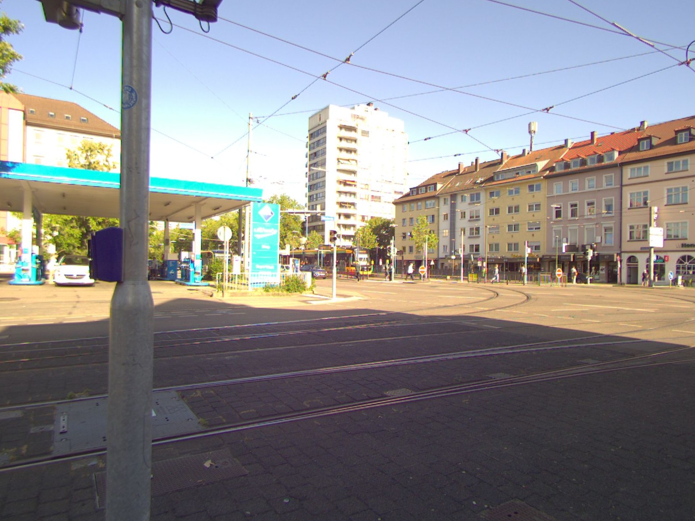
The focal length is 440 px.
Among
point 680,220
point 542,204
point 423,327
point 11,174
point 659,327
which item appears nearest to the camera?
point 423,327

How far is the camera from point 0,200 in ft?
87.7

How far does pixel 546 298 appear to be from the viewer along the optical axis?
1814cm

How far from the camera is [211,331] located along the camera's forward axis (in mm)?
8432

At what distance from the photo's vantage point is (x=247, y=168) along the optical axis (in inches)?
1266

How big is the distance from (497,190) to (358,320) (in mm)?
66444

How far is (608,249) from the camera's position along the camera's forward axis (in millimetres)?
56397

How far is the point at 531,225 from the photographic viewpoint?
6673 cm

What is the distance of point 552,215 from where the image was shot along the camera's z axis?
63.9 m

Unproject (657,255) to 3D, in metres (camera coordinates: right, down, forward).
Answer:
(35.86, -0.54, 53.28)

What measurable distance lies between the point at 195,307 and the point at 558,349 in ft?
34.5

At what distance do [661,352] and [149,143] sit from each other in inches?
332

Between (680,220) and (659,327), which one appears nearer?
(659,327)

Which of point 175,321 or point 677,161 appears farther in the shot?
point 677,161

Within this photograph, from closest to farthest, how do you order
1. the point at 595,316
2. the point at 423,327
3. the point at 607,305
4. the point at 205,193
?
the point at 423,327 → the point at 595,316 → the point at 607,305 → the point at 205,193

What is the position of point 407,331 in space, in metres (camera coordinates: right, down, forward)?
(1.18, 1.37, 8.90)

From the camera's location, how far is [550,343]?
26.1ft

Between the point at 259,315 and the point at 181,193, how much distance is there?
1464 cm

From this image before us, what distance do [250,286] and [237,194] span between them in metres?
6.85

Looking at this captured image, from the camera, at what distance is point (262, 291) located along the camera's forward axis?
60.9ft

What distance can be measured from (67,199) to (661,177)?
59592 mm

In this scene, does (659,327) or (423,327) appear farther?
(659,327)

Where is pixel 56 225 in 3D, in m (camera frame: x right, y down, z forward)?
(-31.93, -3.73, 47.02)
